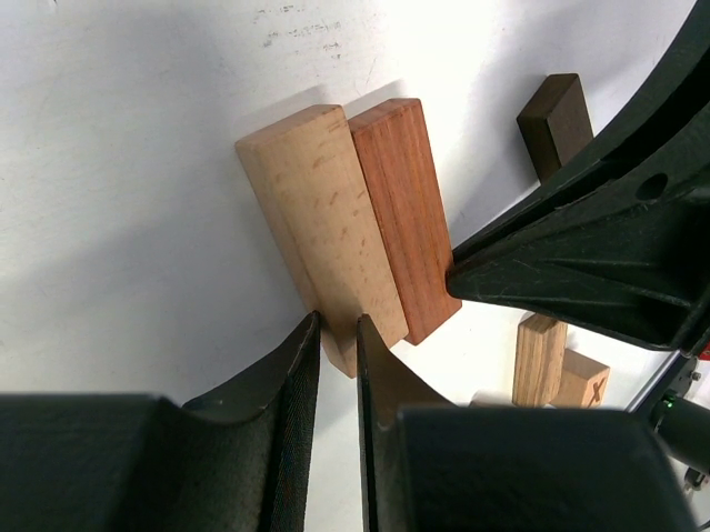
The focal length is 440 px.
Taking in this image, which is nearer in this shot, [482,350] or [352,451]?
[352,451]

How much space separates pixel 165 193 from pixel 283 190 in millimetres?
31

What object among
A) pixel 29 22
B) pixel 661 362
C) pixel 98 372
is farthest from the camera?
pixel 661 362

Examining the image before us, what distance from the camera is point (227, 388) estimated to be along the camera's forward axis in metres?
0.084

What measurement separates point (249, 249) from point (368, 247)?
1.50 inches

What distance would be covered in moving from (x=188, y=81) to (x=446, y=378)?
0.173 metres

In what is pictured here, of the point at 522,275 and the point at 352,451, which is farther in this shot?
the point at 352,451

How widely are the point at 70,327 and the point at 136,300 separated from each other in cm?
1.6

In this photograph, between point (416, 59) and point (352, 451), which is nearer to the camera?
point (416, 59)

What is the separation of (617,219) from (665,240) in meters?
0.018

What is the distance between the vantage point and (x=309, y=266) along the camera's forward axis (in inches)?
5.20

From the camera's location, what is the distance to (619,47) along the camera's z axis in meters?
0.230

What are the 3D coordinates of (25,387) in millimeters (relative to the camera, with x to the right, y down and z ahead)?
(-83, 30, 107)

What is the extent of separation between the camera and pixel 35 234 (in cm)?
10.0

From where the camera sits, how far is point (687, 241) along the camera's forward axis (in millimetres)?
126

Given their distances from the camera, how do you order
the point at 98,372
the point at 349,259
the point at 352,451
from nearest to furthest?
the point at 98,372 → the point at 349,259 → the point at 352,451

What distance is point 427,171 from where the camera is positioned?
5.90 inches

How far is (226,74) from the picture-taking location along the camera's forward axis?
0.116m

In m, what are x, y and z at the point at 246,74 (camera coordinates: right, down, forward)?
(-0.030, -0.052, 0.119)

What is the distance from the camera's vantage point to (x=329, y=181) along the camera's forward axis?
12.7 cm

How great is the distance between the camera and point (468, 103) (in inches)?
6.82

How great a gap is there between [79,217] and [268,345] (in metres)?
0.055

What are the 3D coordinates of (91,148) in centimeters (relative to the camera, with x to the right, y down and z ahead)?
(-6.2, -2.8, 10.2)
